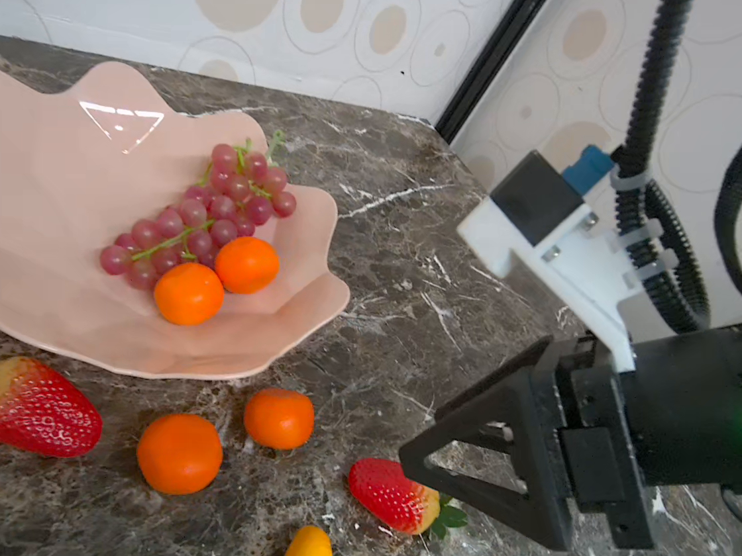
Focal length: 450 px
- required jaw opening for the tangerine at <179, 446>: 4.2 cm
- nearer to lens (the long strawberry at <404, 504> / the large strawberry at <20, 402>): The large strawberry
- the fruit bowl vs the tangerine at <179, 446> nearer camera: The tangerine
